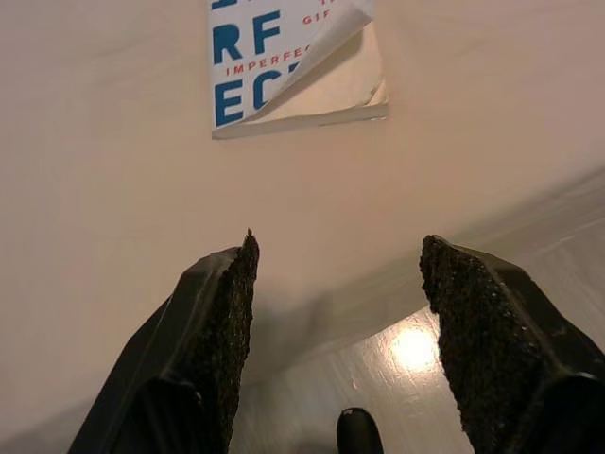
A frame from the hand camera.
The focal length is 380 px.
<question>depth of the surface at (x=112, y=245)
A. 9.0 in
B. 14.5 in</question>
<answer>A. 9.0 in</answer>
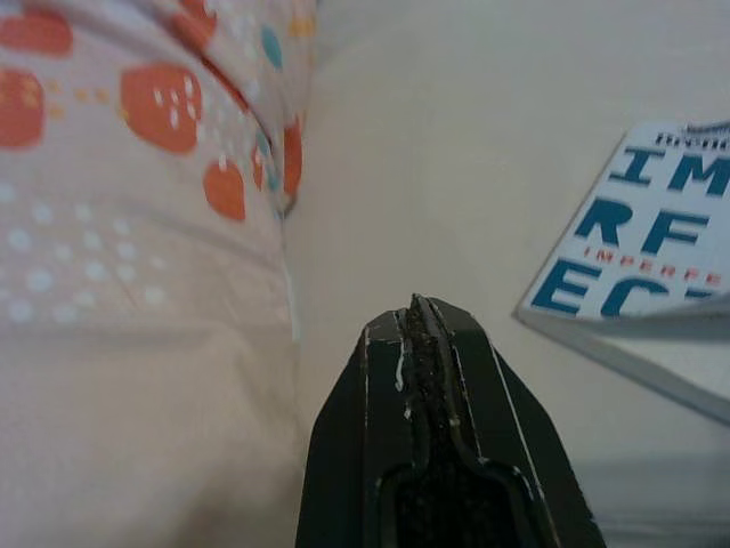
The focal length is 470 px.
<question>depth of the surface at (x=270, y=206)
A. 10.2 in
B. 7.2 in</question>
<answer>B. 7.2 in</answer>
